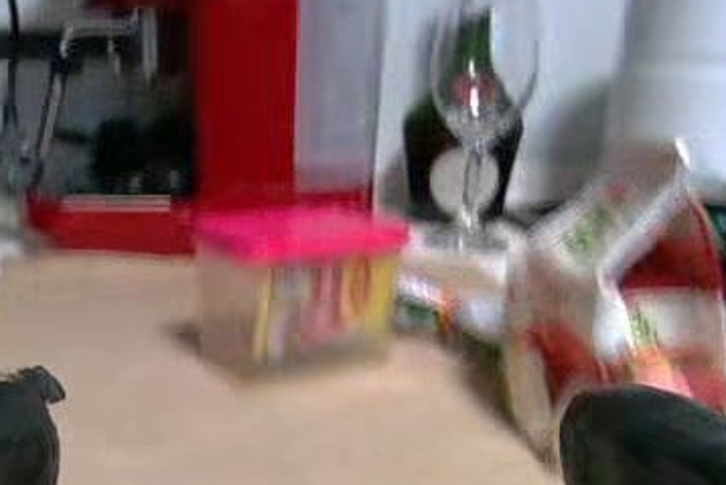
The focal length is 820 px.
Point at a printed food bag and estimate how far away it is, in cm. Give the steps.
Pixel: (615, 283)
Endpoints: (506, 317), (721, 267)
Size in pixels = √((721 - 506)² + (317 - 267)²) = 221 px
Real size ≈ 7.8 cm
Distance = focal length · real size / size in pixels = 820 · 7.8 / 221 = 28.9 cm
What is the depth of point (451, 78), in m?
0.66
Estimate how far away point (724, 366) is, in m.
0.28
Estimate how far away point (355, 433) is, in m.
0.32
